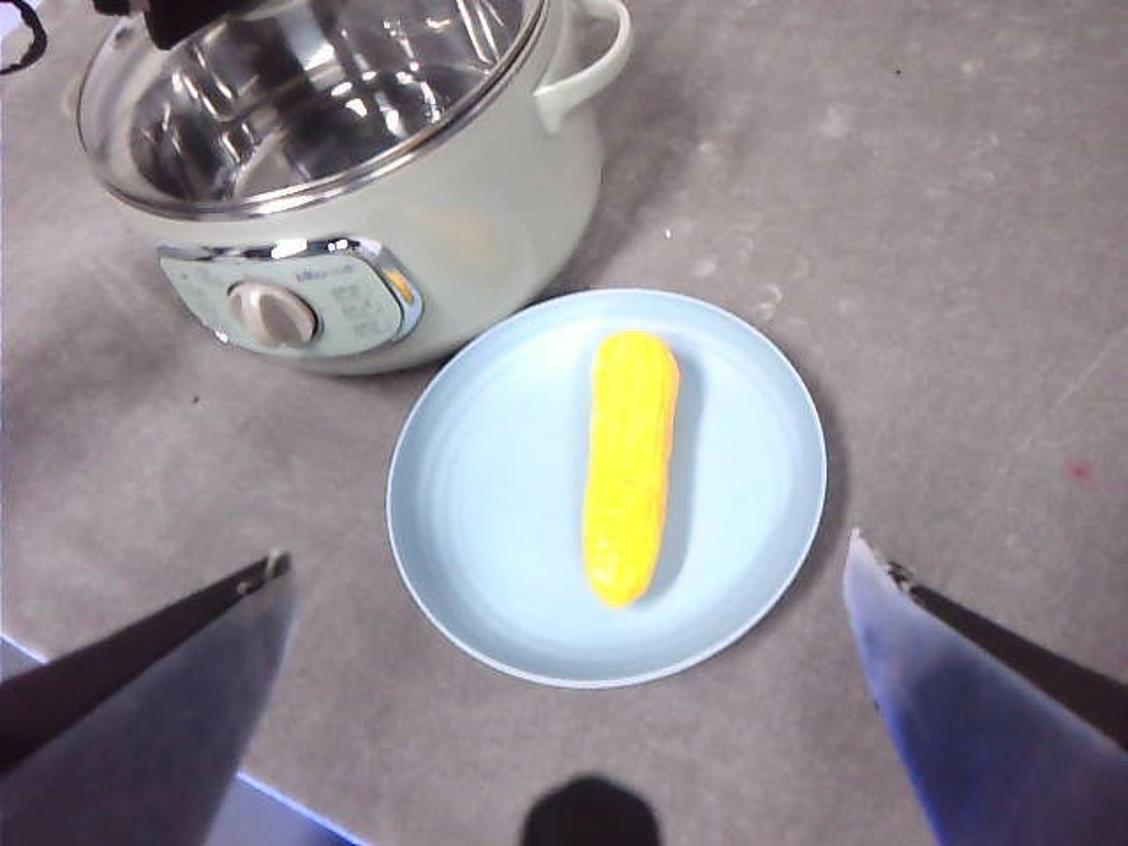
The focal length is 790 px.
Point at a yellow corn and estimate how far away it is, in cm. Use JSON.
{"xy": [637, 369], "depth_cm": 36.3}
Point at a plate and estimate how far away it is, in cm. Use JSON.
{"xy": [487, 480], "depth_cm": 38.7}
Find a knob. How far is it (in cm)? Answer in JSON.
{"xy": [275, 316], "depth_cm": 36.0}
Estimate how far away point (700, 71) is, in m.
0.523
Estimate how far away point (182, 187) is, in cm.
41.1
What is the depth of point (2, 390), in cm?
50.1
